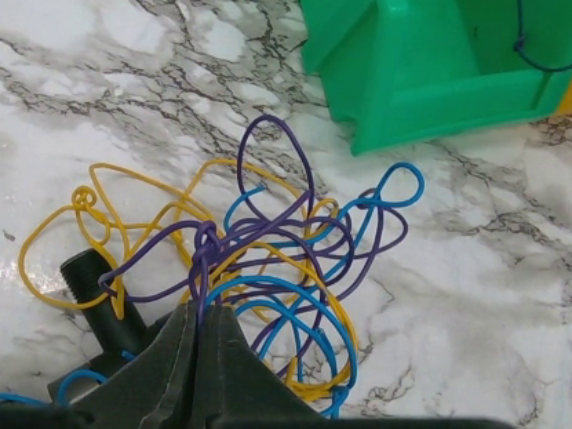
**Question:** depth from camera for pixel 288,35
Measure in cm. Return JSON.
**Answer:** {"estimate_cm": 28.9}

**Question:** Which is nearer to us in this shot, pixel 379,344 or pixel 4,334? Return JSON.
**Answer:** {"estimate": "pixel 4,334"}

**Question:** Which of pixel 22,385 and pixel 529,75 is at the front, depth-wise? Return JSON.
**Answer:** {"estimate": "pixel 22,385"}

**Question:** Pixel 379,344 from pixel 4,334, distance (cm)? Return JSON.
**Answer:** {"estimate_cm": 17.2}

